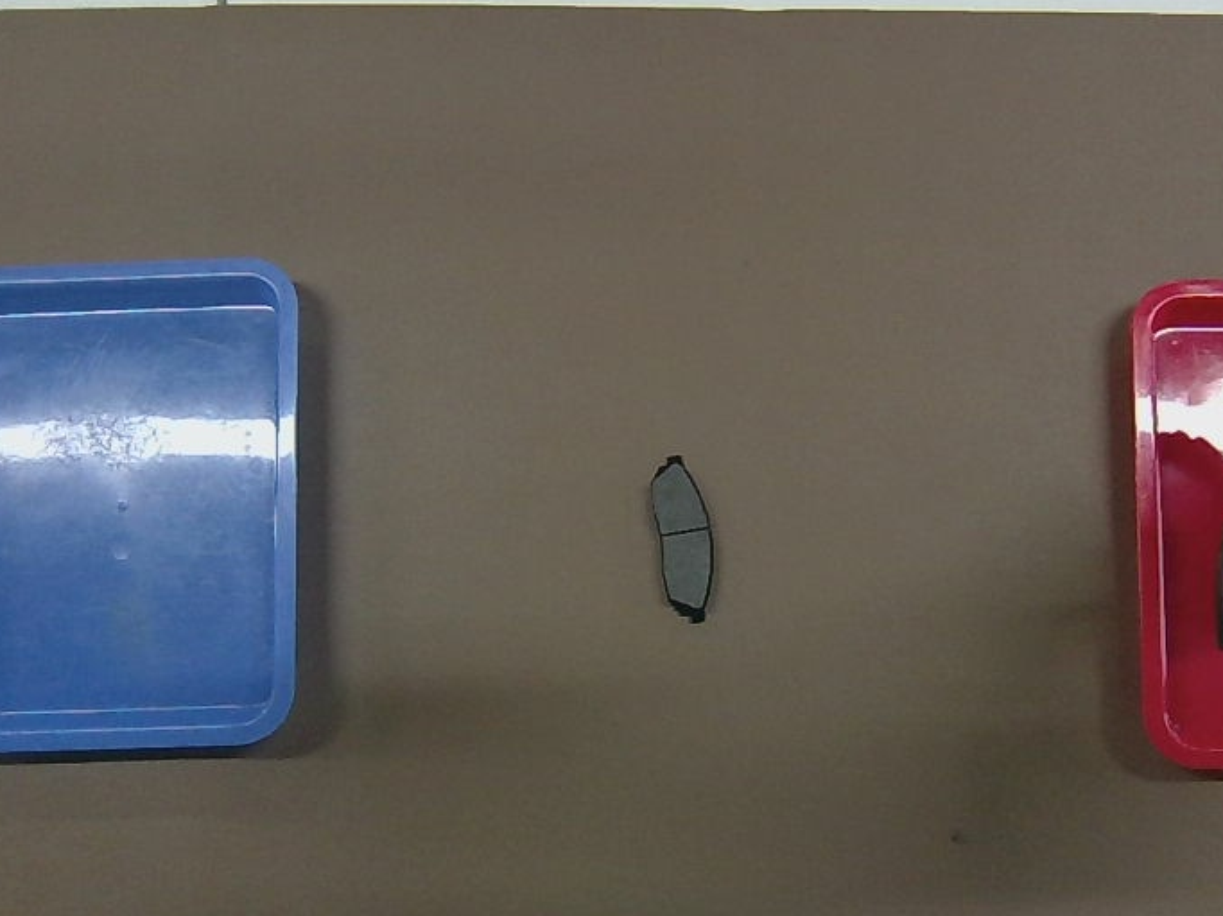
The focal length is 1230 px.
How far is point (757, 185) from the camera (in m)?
0.888
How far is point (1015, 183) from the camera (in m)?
0.886
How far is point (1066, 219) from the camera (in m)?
0.884
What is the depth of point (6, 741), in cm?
81.4
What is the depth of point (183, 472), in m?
0.856
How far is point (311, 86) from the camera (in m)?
0.895
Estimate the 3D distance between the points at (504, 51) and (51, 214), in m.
0.347
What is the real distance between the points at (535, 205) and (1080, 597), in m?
0.477
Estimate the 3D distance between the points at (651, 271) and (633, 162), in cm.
8.4
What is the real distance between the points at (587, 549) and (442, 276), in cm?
22.5
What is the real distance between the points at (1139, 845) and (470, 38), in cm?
74.1
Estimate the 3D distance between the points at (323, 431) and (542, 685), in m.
0.239
